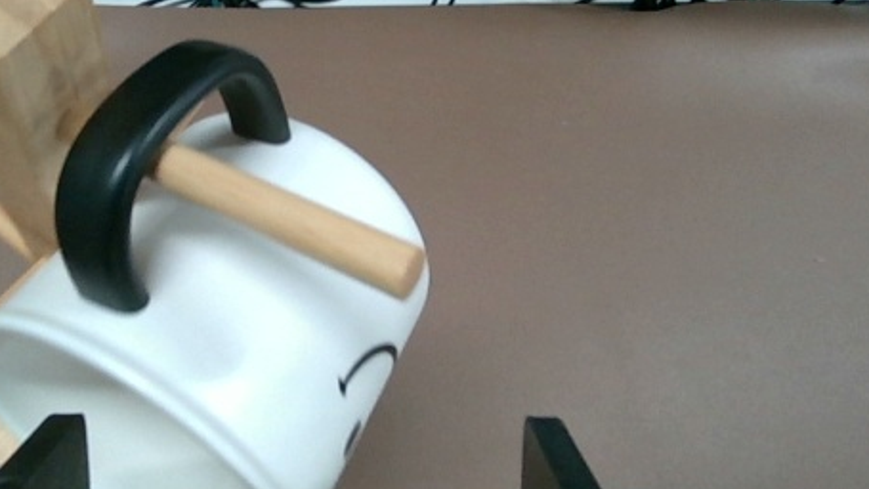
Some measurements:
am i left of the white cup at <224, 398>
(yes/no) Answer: No.
